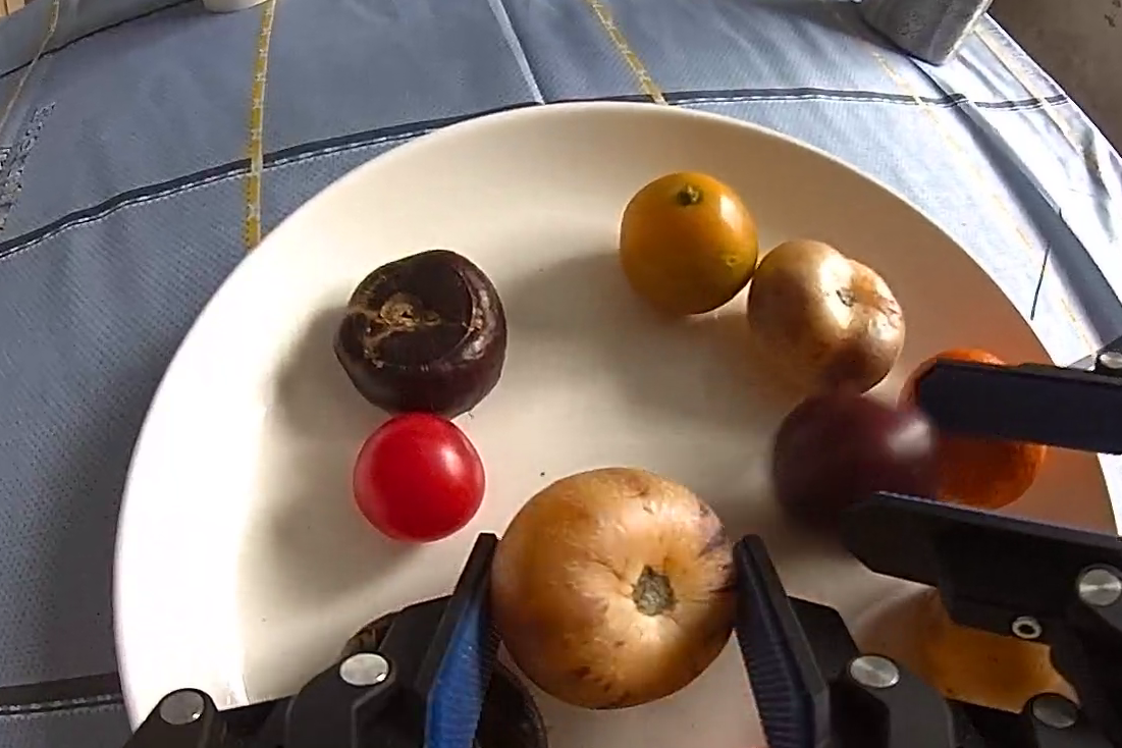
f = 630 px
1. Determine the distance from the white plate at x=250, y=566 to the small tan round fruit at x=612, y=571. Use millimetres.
81 mm
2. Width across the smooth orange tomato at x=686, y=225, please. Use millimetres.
35 mm wide.
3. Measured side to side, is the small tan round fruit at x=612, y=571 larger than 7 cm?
no
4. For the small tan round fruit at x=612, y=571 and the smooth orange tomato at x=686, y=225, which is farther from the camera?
Probably the smooth orange tomato.
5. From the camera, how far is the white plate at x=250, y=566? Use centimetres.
The depth is 11.7 cm.
